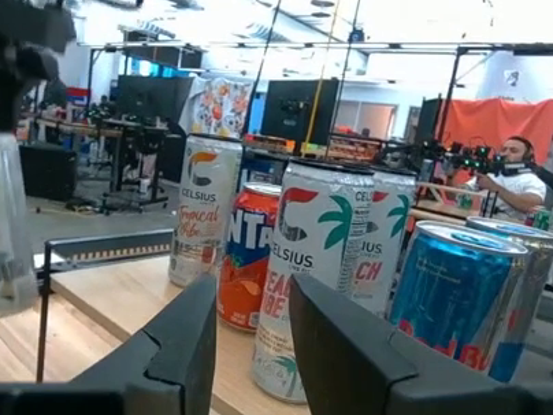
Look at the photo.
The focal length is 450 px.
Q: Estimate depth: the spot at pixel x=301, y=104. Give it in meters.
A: 2.972m
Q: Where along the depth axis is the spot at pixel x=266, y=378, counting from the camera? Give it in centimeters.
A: 29.6cm
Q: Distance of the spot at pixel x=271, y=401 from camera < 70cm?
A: yes
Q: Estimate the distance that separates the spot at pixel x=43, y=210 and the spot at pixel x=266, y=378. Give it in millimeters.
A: 4456mm
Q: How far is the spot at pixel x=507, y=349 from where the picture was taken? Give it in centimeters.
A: 28.9cm
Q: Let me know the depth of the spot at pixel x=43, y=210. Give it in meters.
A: 4.111m
